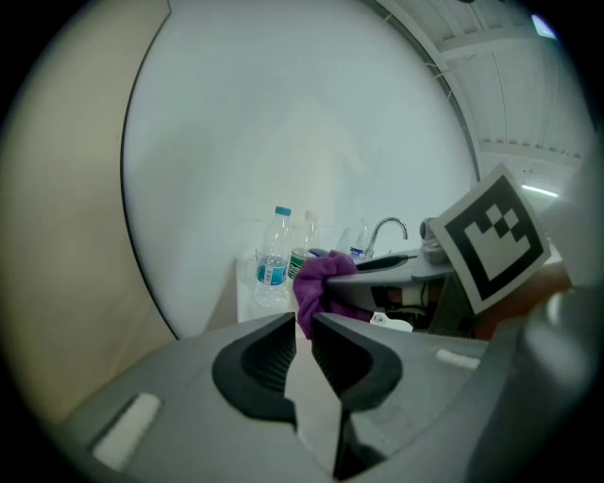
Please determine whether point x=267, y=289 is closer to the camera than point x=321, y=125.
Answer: yes
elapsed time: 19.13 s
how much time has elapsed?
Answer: 19.13 seconds have elapsed.
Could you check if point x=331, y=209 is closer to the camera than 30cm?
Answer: no
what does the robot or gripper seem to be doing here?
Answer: handling a purple cloth, maybe wiping or cleaning
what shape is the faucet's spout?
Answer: it's curved over in an arch, like a hook.
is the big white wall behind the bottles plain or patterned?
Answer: plain
